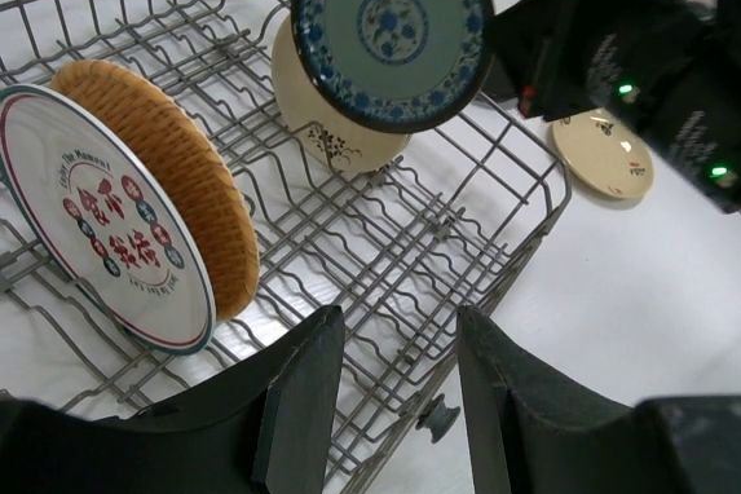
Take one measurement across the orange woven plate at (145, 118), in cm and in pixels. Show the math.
Actual size ≈ 14.8 cm
Edge pixels: (92, 61), (255, 287)
Size in pixels = √((255 - 92)² + (287 - 61)²) = 279 px
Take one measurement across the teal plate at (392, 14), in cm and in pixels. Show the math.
Actual size ≈ 13.9 cm
Edge pixels: (294, 36), (481, 36)
Size in pixels = 481 - 294 = 187 px
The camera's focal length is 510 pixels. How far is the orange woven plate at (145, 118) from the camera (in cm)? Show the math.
Distance from the camera = focal length · actual size / size in pixels = 510 · 14.8 / 279 = 27.1 cm
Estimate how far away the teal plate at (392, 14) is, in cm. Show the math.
Distance from the camera = focal length · actual size / size in pixels = 510 · 13.9 / 187 = 37.9 cm
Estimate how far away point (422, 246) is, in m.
0.482
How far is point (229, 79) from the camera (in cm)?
49.9
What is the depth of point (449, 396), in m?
0.422
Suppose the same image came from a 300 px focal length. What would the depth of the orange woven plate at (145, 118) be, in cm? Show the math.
Distance from the camera = focal length · actual size / size in pixels = 300 · 14.8 / 279 = 15.9 cm
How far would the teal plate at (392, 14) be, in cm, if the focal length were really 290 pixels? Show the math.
Distance from the camera = focal length · actual size / size in pixels = 290 · 13.9 / 187 = 21.6 cm
